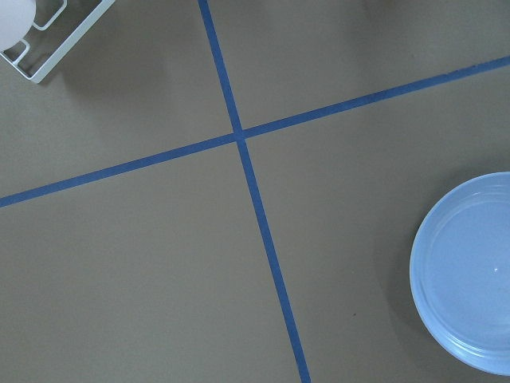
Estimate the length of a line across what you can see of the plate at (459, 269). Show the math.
Actual span ≈ 17.4 cm
Opposite edges: (459, 186), (459, 358)
Apparent span = 358 - 186 = 172 px
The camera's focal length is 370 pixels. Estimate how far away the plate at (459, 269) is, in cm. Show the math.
Depth = focal length * actual span / apparent span = 370 * 17.4 / 172 = 37.4 cm
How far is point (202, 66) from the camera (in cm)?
40.5
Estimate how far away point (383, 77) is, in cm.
39.8
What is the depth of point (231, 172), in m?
0.40
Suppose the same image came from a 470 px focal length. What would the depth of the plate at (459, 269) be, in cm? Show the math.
Depth = focal length * actual span / apparent span = 470 * 17.4 / 172 = 47.5 cm
